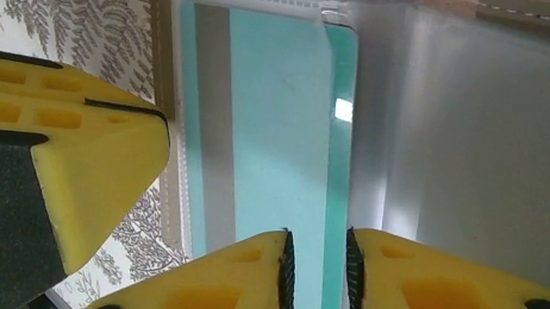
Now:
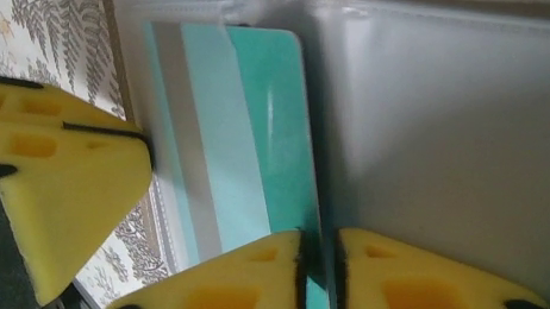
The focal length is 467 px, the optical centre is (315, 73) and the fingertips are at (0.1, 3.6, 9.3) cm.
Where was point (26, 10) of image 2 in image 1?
[27, 3]
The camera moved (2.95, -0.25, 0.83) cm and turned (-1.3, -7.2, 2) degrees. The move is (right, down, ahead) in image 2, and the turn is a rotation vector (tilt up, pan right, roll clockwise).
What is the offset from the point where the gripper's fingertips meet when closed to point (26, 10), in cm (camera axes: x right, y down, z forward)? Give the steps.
Same point in image 1: (27, 3)
Lens distortion: small
With the camera's turn undone = (27, 3) rotated by (1.3, 7.2, -2) degrees = (100, 6)
Shift in x = 100 − 26 = 74 px
Pixels from centre = 100 − 315 = -215 px
Depth = (focal length × move right − pixels from centre × move ahead) ÷ shift = (467 × 2.95 − (-215) × 0.83) ÷ 74 = (1377.65 − (-178.45)) ÷ 74 = 1556.1 ÷ 74 = 21.0 cm
Right of the camera ≈ -13.1 cm
Down from the camera ≈ -2.9 cm
Offset = (right, down, depth) − fingertips = (-13.1, -2.9, 21.0) − (0.1, 3.6, 9.3) = (-13.2, -6.5, 11.7) cm
Is that point where the fingertips would close? no
